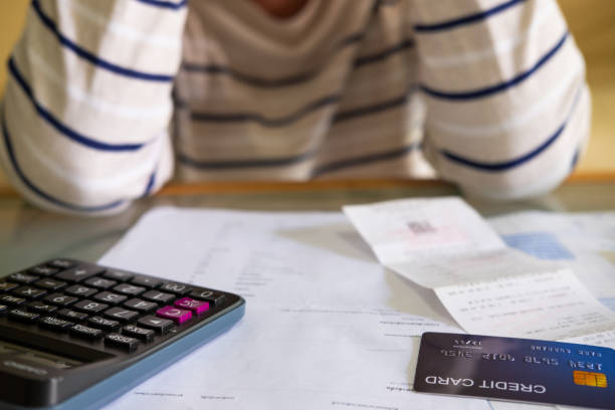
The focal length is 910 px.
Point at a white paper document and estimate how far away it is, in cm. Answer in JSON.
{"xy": [438, 241], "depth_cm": 52.3}
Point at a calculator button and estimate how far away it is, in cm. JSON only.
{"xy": [78, 273], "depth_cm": 45.3}
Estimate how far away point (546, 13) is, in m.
0.59
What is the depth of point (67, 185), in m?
0.58
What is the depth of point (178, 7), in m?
0.60
